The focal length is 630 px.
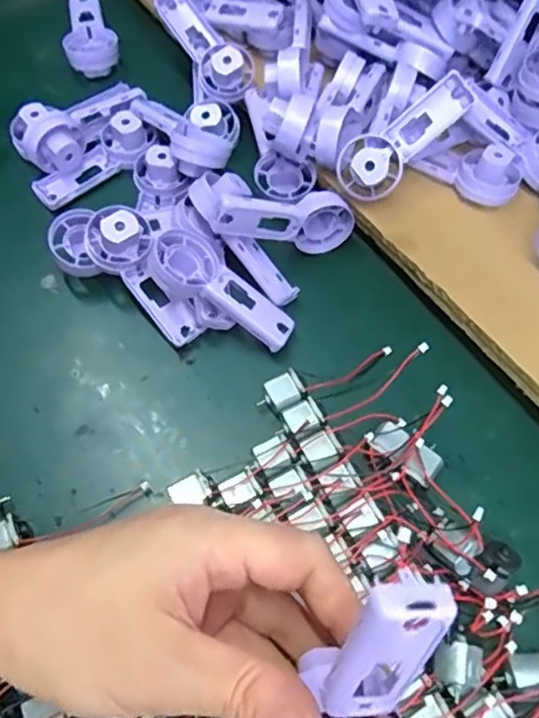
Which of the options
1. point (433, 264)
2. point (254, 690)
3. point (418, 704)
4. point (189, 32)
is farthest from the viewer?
point (189, 32)

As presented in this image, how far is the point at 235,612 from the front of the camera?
0.248m

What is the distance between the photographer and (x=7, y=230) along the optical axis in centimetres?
41.6

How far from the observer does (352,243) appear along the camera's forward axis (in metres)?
0.407

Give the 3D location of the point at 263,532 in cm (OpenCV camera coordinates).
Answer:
(-0.2, 6.1, 22.1)

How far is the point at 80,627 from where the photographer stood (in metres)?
0.201

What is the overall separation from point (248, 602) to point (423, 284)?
213mm

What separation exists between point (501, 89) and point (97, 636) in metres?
0.391

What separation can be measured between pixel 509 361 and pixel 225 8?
0.327 m

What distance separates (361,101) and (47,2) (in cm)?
32.0

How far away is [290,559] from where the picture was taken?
0.218m

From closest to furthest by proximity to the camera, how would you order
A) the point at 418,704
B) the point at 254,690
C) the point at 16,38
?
the point at 254,690 → the point at 418,704 → the point at 16,38

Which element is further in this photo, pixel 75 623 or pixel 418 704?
pixel 418 704

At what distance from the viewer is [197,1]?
1.524 feet

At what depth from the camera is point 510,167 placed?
1.283 ft

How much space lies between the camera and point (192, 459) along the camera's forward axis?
0.344 metres

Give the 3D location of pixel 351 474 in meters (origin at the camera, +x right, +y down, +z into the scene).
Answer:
(0.042, 0.059, 0.324)

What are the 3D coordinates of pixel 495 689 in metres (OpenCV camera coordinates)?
(0.101, 0.146, 0.283)

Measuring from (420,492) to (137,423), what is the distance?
6.26 inches

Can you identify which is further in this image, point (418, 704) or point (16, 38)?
point (16, 38)

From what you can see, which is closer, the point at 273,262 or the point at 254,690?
the point at 254,690

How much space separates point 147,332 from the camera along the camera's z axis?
38.2 centimetres

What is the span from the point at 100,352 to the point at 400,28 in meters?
0.289
